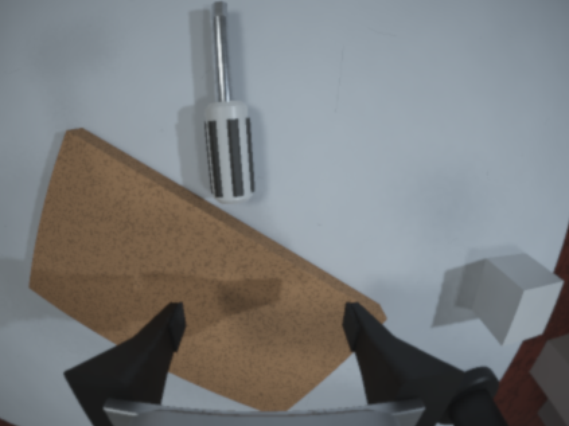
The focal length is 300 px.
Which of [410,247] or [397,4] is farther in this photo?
[410,247]

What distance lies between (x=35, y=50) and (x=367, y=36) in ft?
0.76

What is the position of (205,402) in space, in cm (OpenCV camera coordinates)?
(-7.9, 19.1, 25.7)

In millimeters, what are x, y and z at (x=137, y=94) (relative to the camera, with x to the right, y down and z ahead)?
(-92, -78, 169)

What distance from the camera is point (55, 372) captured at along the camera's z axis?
0.24 metres

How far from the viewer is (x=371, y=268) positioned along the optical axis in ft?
0.71

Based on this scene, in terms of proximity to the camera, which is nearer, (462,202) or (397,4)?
(397,4)

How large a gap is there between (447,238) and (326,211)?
100 millimetres

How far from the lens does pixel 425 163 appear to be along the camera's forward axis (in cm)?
19.2

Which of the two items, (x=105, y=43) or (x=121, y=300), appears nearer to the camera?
(x=105, y=43)

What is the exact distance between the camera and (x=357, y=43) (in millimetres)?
167

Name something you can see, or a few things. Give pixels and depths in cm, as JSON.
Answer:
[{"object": "screwdriver", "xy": [228, 125], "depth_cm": 15.6}, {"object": "box", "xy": [195, 257], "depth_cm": 18.3}, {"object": "block", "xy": [515, 297], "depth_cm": 17.7}]

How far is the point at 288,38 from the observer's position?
0.17 meters

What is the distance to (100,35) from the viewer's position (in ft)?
0.50

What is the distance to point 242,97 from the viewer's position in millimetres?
175

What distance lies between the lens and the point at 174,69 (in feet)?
0.55

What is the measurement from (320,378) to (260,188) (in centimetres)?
16.0

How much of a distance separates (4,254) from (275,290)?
10.05 inches
